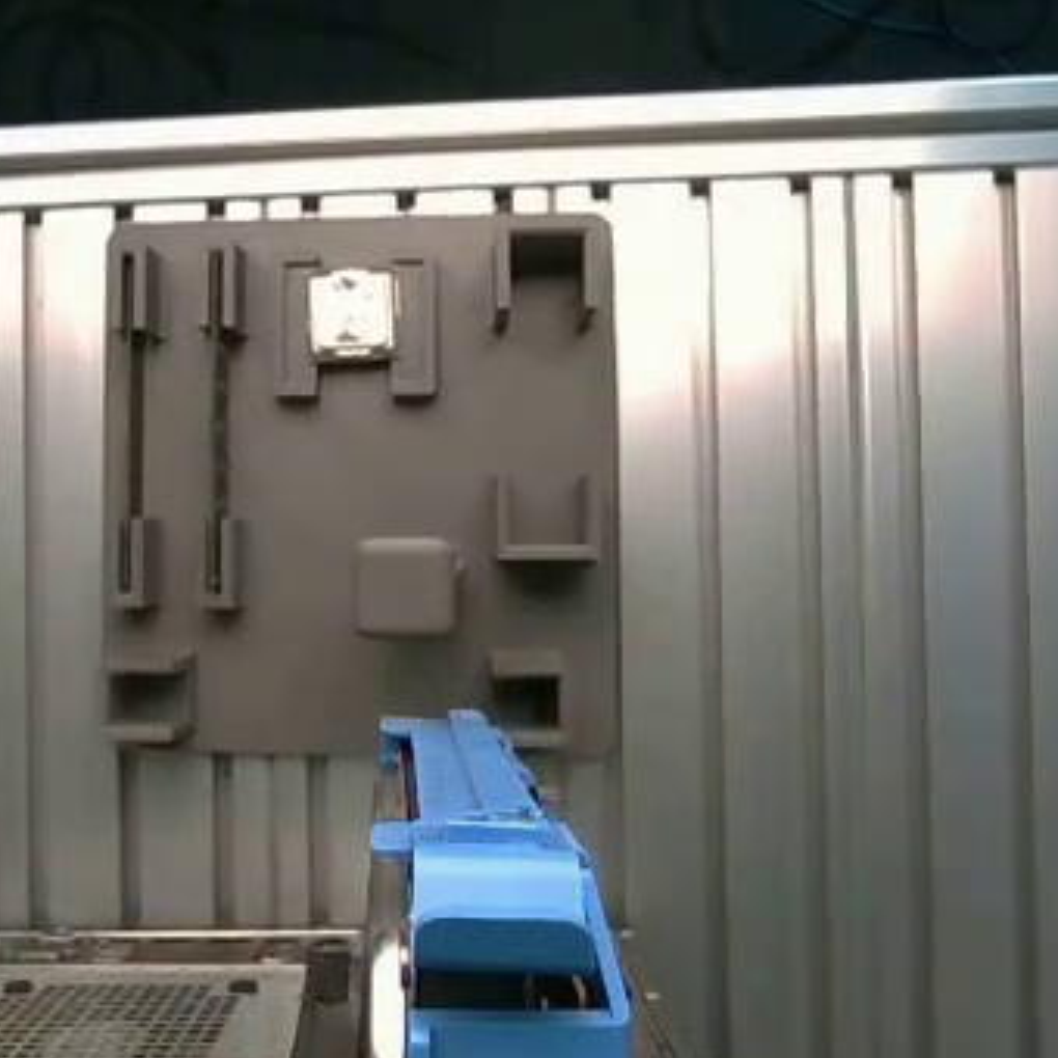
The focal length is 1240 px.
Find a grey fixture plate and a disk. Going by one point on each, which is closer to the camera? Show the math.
Grey fixture plate: pixel (356, 493), depth ≈ 49.8 cm
Disk: pixel (502, 1006), depth ≈ 12.2 cm
Comparison: 12.2 < 49.8
Closer to the camera: disk
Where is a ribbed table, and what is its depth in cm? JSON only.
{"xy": [935, 552], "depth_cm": 48.4}
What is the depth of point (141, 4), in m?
1.366
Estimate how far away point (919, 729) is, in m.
0.483
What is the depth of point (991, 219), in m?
0.486
